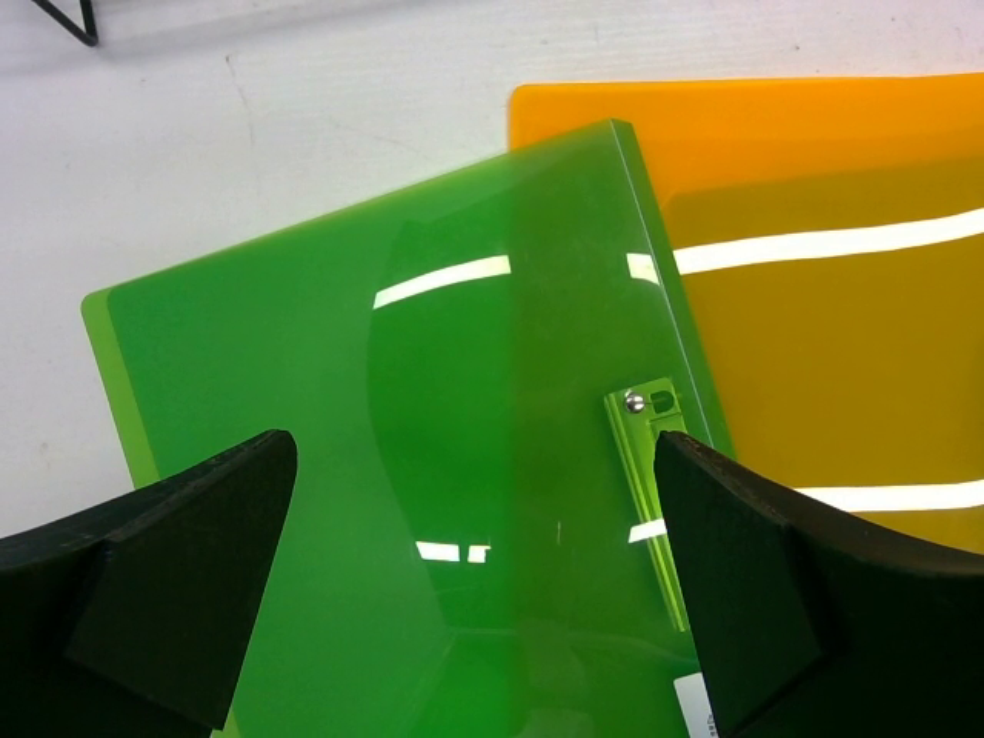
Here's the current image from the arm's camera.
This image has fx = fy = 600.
Depth-wise, along the approach, the green folder @ (442, 334) lies in front of the fingers by 8.9cm.
Measured sideways from the fingers, the position of the green folder @ (442, 334) is 1.6cm left.
